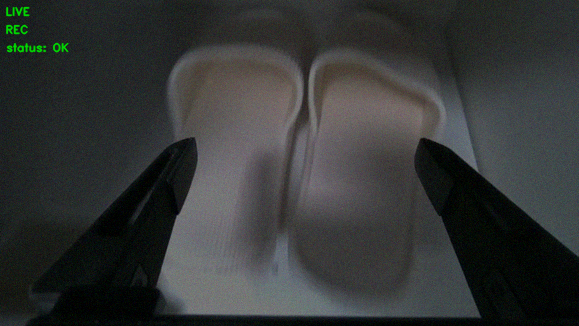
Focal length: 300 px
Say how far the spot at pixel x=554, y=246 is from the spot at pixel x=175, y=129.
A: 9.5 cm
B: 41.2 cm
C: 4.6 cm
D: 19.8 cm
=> D
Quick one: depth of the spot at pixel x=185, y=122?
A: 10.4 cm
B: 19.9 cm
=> B
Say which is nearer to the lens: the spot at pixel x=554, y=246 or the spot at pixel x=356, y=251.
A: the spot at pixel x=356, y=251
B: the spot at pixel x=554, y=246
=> B
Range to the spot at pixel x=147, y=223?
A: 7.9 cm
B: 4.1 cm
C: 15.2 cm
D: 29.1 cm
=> A
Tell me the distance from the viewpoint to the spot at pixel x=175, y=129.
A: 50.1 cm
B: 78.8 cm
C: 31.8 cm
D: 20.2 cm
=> D
